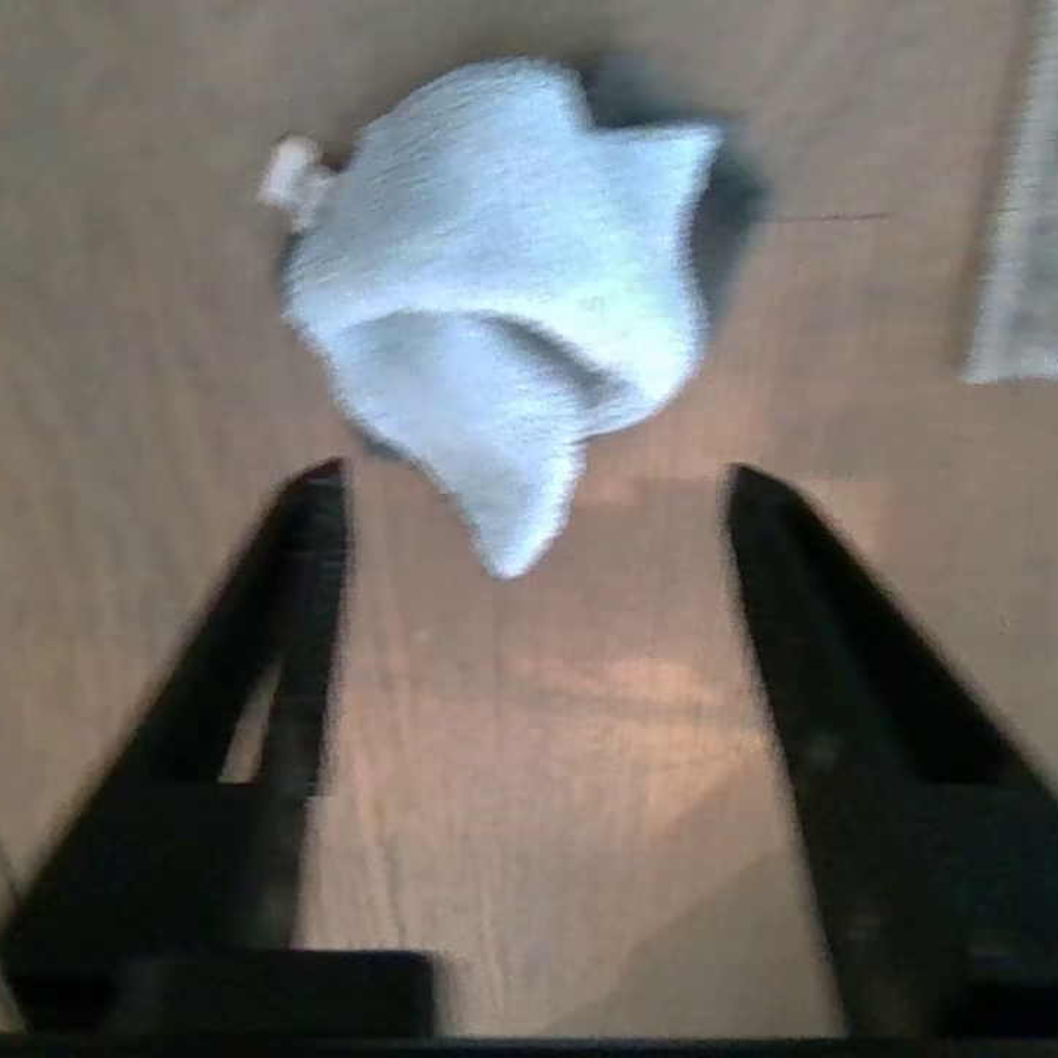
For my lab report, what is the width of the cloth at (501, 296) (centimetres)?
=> 10.5
